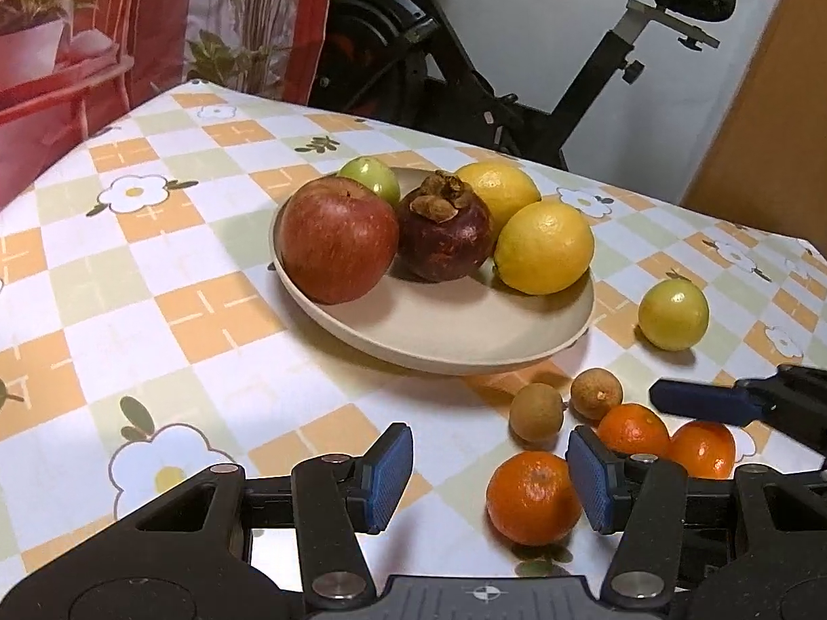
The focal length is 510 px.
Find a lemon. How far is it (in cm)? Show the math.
Pixel: (545, 247)
Edge pixels: (527, 293), (562, 203)
Apparent size = √((562 - 527)² + (293 - 203)²) = 97 px
Actual size ≈ 5.7 cm
Depth = focal length × actual size / apparent size = 510 × 5.7 / 97 = 30.0 cm
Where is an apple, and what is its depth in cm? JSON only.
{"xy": [337, 231], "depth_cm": 22.1}
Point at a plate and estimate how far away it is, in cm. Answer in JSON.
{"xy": [462, 326], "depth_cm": 27.2}
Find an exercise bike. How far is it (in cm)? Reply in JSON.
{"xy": [382, 32], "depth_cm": 102.1}
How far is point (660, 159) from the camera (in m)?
1.233
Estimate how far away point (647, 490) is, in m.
0.090
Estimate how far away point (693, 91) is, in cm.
111.0
